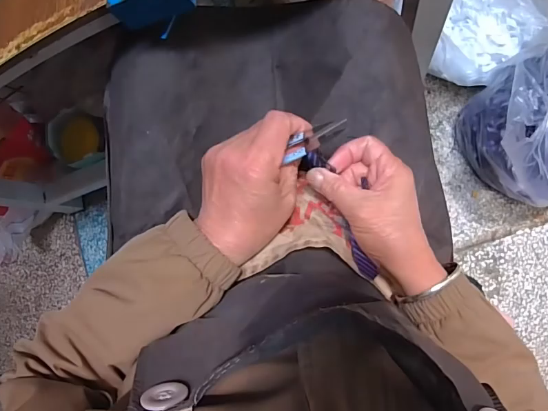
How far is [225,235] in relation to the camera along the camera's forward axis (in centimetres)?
32.4

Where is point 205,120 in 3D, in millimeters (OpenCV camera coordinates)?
(-74, -91, 444)

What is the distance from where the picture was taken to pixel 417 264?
31.7 cm

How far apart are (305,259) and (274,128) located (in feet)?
0.36

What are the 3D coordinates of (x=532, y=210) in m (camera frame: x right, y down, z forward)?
(0.616, 0.001, 0.882)

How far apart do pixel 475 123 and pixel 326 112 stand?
1.944ft

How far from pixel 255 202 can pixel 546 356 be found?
0.93m

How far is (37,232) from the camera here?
117.3 cm

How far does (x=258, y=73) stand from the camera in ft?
1.51

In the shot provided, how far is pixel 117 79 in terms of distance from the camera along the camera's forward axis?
43.4 centimetres

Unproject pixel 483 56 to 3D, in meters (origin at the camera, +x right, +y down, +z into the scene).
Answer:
(0.448, -0.343, 0.814)

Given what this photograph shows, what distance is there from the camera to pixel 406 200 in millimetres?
325

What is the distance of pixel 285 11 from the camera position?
439 millimetres

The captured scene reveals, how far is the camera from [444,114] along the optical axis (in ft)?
3.08

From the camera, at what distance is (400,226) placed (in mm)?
315
